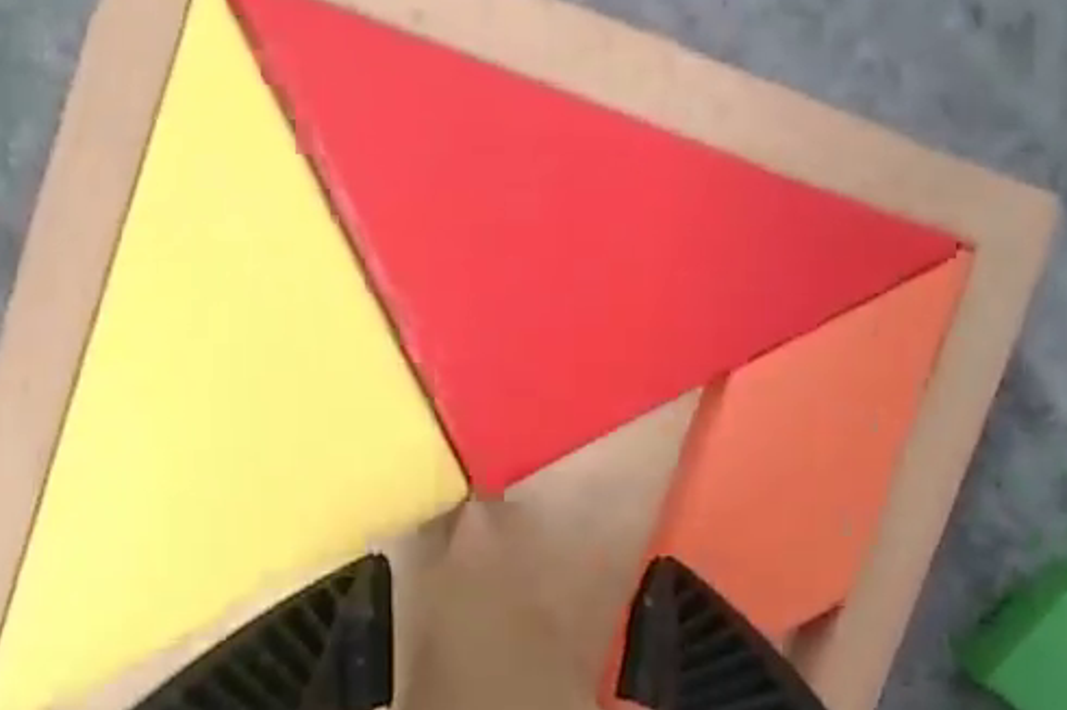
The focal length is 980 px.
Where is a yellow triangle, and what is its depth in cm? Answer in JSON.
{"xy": [220, 368], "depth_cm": 12.3}
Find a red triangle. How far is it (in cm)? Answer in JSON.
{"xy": [566, 237], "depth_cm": 12.6}
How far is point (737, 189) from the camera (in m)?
0.127
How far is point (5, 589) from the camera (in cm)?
12.4
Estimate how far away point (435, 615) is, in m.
0.130
